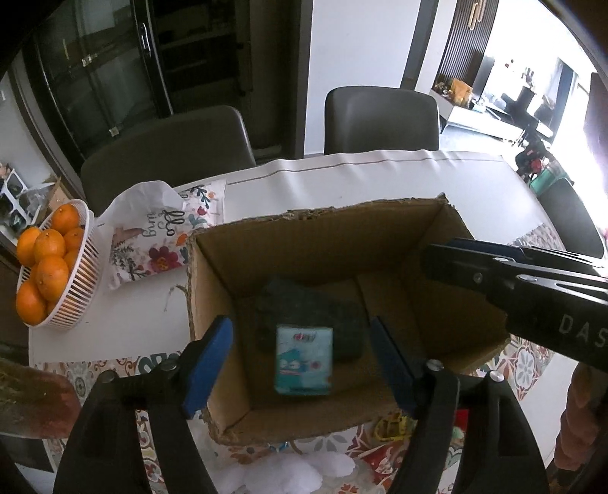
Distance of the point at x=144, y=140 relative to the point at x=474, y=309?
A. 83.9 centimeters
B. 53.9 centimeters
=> B
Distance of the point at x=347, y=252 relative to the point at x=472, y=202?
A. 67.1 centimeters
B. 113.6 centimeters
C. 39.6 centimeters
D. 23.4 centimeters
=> C
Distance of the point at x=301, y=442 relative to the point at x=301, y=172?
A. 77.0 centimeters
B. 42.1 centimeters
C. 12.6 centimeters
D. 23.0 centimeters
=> B
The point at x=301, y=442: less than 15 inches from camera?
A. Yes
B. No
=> A
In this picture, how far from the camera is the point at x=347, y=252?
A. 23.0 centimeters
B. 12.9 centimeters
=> A
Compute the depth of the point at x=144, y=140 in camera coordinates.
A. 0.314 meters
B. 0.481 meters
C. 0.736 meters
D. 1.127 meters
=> A
